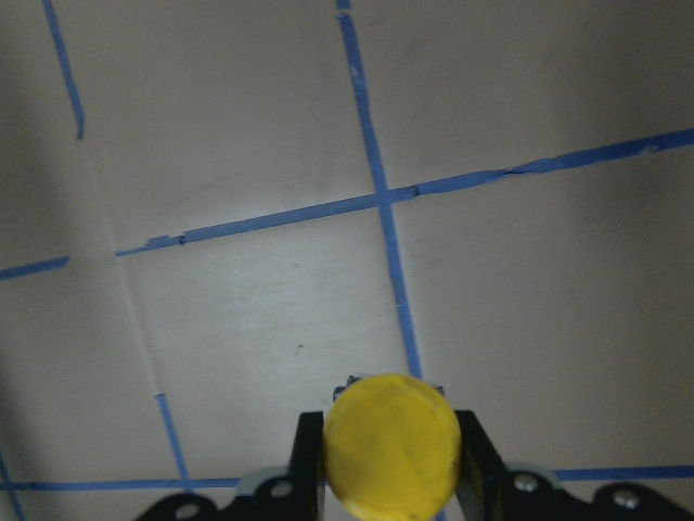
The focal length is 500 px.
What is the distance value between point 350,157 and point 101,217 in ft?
0.78

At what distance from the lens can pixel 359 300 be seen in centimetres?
40.5

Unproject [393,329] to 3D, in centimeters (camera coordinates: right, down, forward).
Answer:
(3.5, 5.5, 40.4)

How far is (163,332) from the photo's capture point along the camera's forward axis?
1.523 feet

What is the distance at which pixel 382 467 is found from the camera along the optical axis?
13.3 centimetres

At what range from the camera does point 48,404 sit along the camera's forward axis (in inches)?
20.68

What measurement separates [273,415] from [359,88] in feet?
0.95

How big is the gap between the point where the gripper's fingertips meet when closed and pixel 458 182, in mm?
242

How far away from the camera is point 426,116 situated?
358 millimetres

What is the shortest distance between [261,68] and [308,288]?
0.17m

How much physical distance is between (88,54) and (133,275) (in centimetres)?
18.9

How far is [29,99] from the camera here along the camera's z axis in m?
0.44

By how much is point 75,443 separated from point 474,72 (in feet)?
1.72

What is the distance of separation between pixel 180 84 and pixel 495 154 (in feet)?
0.82

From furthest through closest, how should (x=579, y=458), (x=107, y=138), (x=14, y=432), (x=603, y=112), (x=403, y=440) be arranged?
1. (x=14, y=432)
2. (x=107, y=138)
3. (x=579, y=458)
4. (x=603, y=112)
5. (x=403, y=440)

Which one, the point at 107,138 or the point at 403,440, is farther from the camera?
the point at 107,138

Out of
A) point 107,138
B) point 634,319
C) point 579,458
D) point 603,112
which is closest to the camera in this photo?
point 603,112

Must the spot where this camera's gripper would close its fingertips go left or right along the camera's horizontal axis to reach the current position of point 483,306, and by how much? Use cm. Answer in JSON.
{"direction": "right", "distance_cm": 8.9}

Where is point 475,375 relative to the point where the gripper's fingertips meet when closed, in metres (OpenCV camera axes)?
(0.087, 0.032, 0.235)

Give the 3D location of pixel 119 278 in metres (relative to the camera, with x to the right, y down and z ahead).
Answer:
(-0.210, 0.016, 0.462)

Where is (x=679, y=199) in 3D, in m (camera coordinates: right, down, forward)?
(0.216, -0.040, 0.328)

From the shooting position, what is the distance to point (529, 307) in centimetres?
37.1

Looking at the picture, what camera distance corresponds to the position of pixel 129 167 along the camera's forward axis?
0.43 m

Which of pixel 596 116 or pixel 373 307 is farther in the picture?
pixel 373 307

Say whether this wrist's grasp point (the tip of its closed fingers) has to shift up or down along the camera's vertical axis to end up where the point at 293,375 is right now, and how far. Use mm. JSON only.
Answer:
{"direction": "down", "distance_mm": 42}

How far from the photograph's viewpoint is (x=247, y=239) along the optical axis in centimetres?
41.8

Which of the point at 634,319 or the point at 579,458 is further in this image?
the point at 579,458
